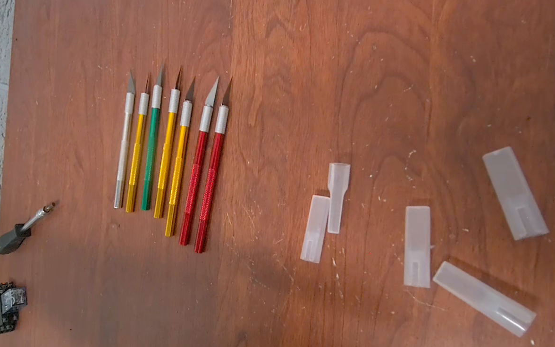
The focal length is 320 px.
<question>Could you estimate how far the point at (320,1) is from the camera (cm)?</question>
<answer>23.1 centimetres.</answer>
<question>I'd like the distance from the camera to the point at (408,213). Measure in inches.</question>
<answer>7.1 inches.</answer>
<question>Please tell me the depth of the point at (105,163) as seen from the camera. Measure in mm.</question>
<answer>348 millimetres.</answer>
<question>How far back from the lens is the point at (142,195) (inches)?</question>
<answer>12.1 inches.</answer>
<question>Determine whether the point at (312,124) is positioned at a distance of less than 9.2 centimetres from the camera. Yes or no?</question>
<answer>No.</answer>
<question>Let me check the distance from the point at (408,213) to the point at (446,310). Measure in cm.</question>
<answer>5.1 centimetres.</answer>
